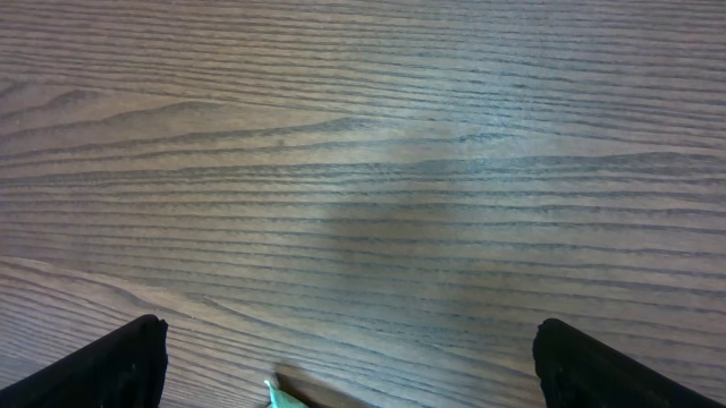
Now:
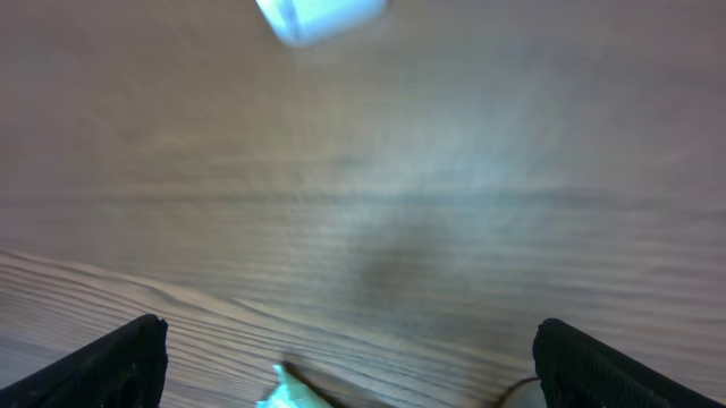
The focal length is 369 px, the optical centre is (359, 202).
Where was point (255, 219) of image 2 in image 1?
[229, 200]
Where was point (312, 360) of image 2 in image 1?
[310, 373]
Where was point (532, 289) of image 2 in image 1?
[595, 285]
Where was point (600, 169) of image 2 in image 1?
[705, 117]
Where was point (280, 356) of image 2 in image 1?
[272, 367]
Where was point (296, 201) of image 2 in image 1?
[279, 175]
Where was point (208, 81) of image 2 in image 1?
[153, 18]
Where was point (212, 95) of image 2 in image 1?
[161, 38]
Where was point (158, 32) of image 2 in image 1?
out of view
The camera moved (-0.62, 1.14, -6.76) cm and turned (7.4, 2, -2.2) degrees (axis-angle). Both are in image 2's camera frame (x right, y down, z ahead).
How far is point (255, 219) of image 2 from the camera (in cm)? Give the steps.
Match in image 1: (229, 200)
Lens distortion: small
Corrected for the turn = (229, 200) rotated by (-7.4, -2, 2.2) degrees = (213, 243)
Disparity in x = 213 - 255 = -42 px
Pixels from centre = 213 - 359 = -146 px
Depth = (focal length × move right - pixels from centre × move ahead) / disparity = (369 × (-0.62) - (-146) × (-6.76)) / (-42) = (-228.78 - 986.96) / (-42) = -1215.74 / (-42) = 28.9 cm
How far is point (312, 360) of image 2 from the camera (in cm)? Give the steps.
Match in image 1: (310, 373)
Lens distortion: small
Corrected for the turn = (310, 373) rotated by (-7.4, -2, 2.2) degrees = (285, 434)
Disparity in y = 434 - 360 = 74 px
Pixels from centre = 434 - 202 = 232 px
Depth = (focal length × move down - pixels from centre × move ahead) / disparity = (369 × 1.14 - 232 × (-6.76)) / 74 = (420.66 - (-1568.32)) / 74 = 1988.98 / 74 = 26.9 cm
